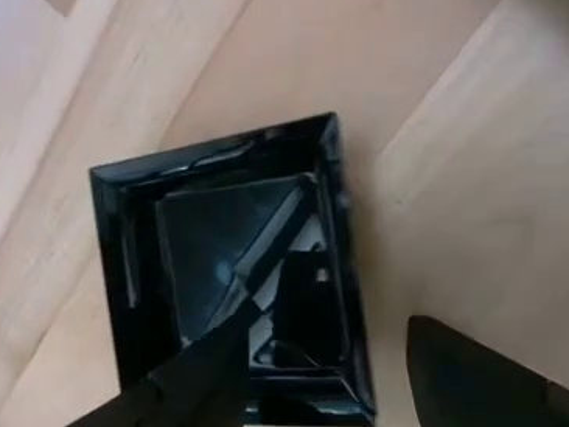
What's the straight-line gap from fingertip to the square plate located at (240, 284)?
21 mm
